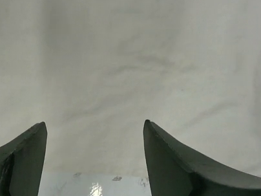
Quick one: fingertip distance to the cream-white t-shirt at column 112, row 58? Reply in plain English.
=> The fingertips are 4.1 inches from the cream-white t-shirt at column 112, row 58.
